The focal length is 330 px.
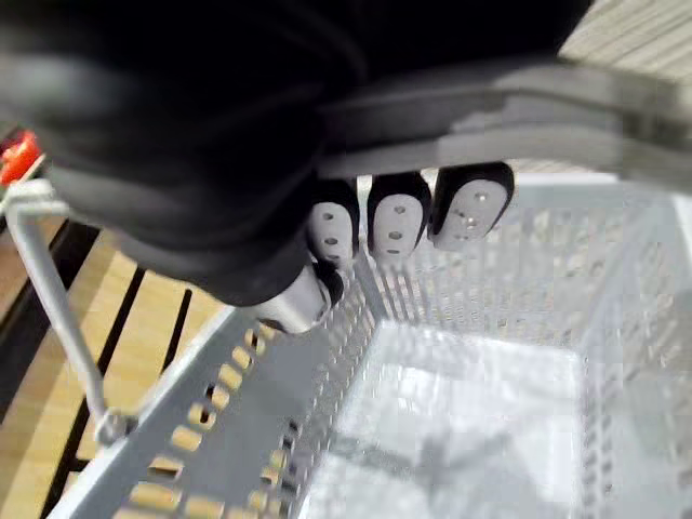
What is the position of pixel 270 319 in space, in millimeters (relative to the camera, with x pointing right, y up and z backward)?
(-20, -14, -97)

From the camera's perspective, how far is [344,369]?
0.334 metres

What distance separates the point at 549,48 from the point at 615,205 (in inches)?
7.95

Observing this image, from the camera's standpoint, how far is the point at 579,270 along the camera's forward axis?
24.6 centimetres

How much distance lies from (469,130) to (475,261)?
23.8 cm

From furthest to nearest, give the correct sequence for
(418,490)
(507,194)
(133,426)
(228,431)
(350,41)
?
(418,490) → (228,431) → (133,426) → (507,194) → (350,41)

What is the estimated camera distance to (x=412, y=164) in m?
0.068

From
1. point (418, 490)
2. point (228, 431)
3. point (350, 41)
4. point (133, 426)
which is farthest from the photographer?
point (418, 490)

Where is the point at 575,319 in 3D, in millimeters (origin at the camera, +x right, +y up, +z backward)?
(206, -41, -283)

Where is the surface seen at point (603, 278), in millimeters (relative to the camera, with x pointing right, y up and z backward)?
(195, -4, -239)

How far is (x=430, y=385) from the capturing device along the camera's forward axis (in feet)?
1.100

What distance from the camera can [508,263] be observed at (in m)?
0.266

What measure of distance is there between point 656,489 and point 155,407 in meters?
0.253

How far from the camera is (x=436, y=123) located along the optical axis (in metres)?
0.061

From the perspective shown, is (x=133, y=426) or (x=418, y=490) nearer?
(x=133, y=426)

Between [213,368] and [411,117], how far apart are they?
0.166m

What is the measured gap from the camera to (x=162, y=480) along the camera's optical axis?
158mm

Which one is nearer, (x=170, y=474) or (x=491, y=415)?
(x=170, y=474)

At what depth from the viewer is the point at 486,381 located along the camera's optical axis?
0.327 meters

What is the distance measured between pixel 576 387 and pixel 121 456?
35.5cm

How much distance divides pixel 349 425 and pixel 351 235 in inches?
11.26

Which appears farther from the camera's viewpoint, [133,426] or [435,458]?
[435,458]

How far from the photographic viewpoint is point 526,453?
0.286 m
